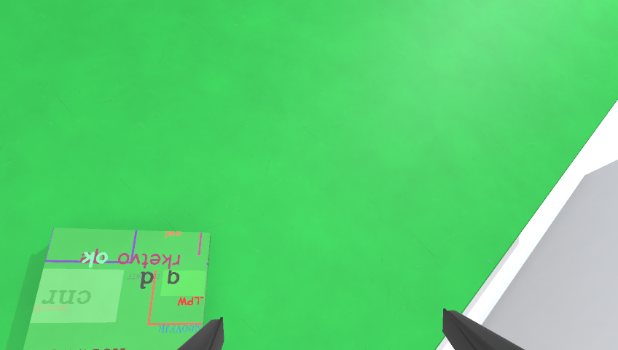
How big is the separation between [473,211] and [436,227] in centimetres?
5.6

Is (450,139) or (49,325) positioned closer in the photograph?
(49,325)

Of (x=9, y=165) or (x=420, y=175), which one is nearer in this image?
(x=9, y=165)

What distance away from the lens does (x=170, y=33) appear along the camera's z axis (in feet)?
1.577

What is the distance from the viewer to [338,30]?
53.7 cm

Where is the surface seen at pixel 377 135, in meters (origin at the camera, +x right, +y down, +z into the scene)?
(0.084, -0.048, 0.480)

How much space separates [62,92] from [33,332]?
245 millimetres

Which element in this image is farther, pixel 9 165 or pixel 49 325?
pixel 9 165

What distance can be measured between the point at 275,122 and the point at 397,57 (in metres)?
0.204

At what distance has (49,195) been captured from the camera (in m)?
0.378

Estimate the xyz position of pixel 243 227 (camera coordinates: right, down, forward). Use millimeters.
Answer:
(-68, 54, 403)

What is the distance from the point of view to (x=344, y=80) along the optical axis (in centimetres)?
50.4

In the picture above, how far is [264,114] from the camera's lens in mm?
461

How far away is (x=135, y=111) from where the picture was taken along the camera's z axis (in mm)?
431

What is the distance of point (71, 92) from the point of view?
425 mm

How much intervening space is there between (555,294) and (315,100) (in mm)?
802

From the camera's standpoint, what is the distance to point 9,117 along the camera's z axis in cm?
40.1
